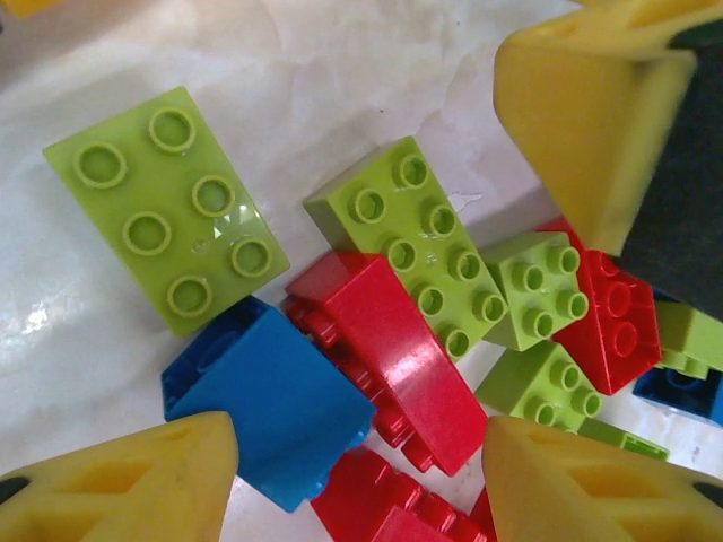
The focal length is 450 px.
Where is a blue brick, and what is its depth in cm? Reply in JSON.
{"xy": [271, 395], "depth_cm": 9.8}
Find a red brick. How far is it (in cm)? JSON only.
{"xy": [395, 350], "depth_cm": 11.1}
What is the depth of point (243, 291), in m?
0.105
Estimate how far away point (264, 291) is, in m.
0.127
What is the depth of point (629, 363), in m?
0.167
